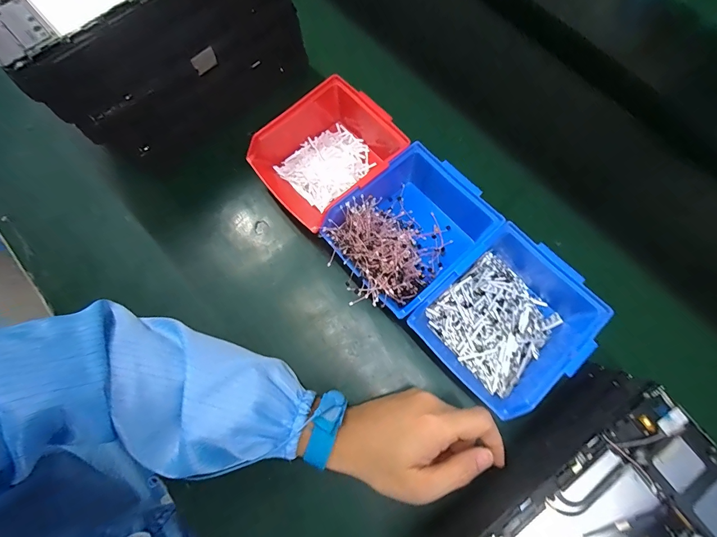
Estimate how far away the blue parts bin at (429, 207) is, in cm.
35.5
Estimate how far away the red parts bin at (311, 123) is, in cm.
39.1
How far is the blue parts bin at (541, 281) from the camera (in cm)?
33.5
